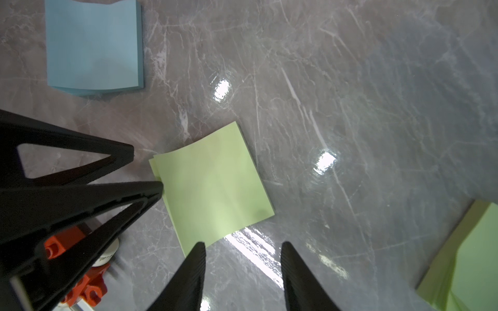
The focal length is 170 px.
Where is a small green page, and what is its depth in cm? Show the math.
Position in the image: (215, 197)
Edges: (192, 143), (229, 233)
Size in the image = √((229 − 192)² + (233 − 143)²) = 97 px
True size ≈ 7.9 cm
Depth = focal length × true size / size in the image = 170 × 7.9 / 97 = 13.8 cm
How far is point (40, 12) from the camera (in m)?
0.191
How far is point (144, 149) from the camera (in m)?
0.166
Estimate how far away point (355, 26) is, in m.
0.137
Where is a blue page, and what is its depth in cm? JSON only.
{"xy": [94, 33], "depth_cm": 16.3}
